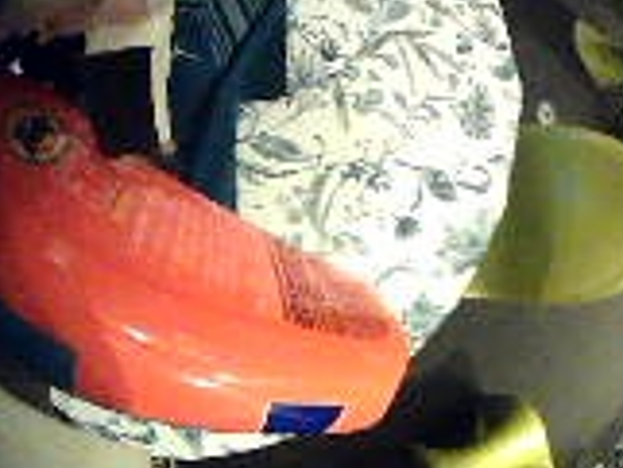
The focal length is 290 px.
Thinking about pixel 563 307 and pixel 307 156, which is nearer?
pixel 307 156

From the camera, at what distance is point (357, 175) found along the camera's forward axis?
34.5 centimetres

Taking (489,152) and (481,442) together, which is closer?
(489,152)

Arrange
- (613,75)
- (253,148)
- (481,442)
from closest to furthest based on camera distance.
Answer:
(253,148) < (481,442) < (613,75)

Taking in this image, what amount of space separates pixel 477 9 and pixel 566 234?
52.2 centimetres

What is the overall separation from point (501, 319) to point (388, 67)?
1381 mm

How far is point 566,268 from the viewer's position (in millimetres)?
486

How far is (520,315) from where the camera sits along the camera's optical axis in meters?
1.228

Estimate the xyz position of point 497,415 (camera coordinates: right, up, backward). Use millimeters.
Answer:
(709, -810, -939)

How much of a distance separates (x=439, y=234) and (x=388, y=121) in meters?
0.157

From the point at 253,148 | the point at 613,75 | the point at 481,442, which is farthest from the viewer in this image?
the point at 613,75

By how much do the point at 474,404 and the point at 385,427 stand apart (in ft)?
1.658

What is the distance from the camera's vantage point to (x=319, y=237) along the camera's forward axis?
0.345 m

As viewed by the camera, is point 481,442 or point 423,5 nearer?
point 423,5

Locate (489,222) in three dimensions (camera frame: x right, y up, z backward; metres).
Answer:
(0.245, 0.020, -0.359)

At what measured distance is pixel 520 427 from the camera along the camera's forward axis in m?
0.795

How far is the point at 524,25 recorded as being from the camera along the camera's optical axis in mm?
1147

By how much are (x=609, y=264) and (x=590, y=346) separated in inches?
67.19

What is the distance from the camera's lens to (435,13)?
0.340m

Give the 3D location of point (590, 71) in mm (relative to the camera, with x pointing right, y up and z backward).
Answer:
(1659, 1186, -1163)

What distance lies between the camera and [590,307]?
1281 millimetres

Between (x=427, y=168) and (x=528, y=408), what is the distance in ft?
3.872

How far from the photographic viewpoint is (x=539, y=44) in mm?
1158
